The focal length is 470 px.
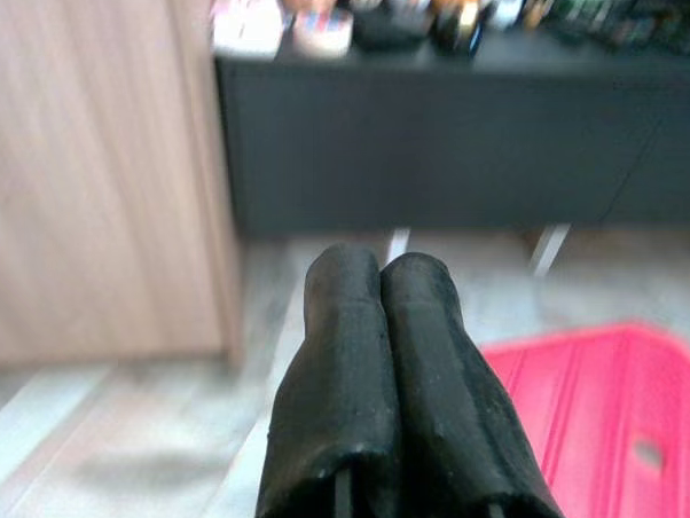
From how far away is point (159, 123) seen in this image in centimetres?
54.8

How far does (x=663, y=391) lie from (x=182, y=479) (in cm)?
71.0

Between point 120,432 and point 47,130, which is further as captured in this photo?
point 120,432

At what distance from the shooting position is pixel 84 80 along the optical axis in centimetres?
50.4

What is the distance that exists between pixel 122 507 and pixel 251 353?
347 mm

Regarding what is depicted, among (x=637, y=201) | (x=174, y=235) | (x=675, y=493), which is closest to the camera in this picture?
(x=675, y=493)

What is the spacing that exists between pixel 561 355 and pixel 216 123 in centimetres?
54.8

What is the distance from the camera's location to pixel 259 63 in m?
0.686

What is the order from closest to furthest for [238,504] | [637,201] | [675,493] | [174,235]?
[675,493], [174,235], [238,504], [637,201]

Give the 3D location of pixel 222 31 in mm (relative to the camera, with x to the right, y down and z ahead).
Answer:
(-173, -322, 653)

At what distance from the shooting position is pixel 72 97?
20.27 inches

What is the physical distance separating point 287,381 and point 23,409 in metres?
0.999

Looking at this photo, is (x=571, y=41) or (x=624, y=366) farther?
(x=571, y=41)

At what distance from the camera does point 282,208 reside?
0.875 meters

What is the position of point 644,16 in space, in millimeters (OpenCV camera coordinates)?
(642, -520, 996)

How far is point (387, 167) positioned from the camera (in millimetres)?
851

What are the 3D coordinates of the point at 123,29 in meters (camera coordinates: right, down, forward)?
(-0.229, -0.237, 0.475)

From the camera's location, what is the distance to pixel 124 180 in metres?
0.595

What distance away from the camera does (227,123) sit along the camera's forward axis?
0.744 m

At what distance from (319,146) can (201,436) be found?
557mm

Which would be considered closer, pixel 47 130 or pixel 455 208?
pixel 47 130

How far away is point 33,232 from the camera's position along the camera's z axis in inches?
24.83

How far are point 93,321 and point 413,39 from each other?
71.5cm
